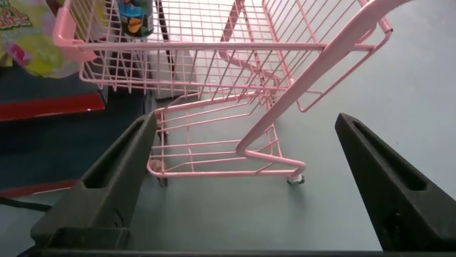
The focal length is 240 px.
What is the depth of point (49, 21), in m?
0.448
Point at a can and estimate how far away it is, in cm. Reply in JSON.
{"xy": [141, 28], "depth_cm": 48.3}
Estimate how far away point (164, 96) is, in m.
1.176
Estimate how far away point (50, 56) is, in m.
0.504
